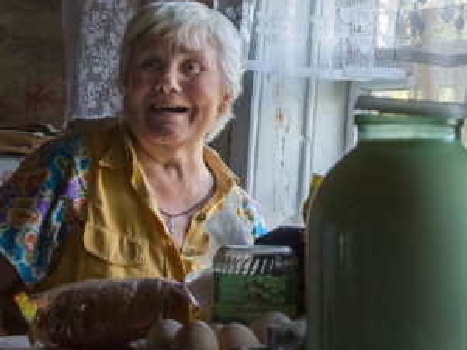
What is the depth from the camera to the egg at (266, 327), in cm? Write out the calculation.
Opposite edges: (258, 341), (288, 316)
Physical size across the line of sight ≈ 3.4 cm
Apparent size = √((288 - 258)² + (341 - 316)²) = 39 px
Focal length ≈ 900 px
Distance from the camera = focal length · physical size / apparent size = 900 · 3.4 / 39 = 78.5 cm
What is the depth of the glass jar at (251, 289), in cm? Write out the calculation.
Opposite edges: (213, 284), (300, 284)
Physical size across the line of sight ≈ 8.6 cm
Apparent size = 300 - 213 = 87 px
Distance from the camera = focal length · physical size / apparent size = 900 · 8.6 / 87 = 89.0 cm
